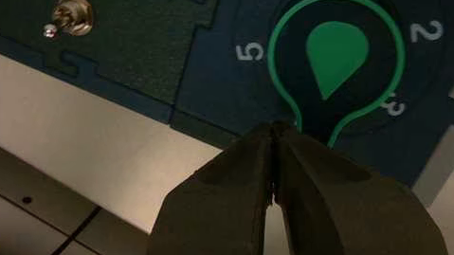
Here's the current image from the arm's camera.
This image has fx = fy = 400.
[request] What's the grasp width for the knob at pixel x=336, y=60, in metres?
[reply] I'd put it at 0.041m.
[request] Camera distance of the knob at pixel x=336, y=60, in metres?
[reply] Close to 0.123m.
